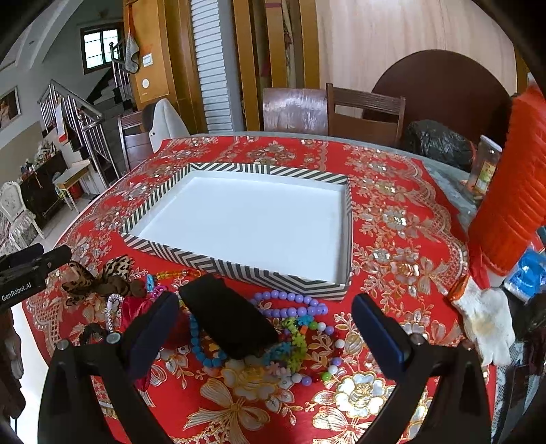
From the viewpoint, the surface at (300,233) is farther than the surface at (299,350) by approximately 5.0 inches.
From the viewpoint, the surface at (243,118) is farther than the surface at (430,255) by approximately 39.7 inches.
Straight-line distance, the surface at (300,233) to the surface at (309,131): 34.1 inches.
The surface at (309,131) lies at roughly 37.9 inches from the camera.
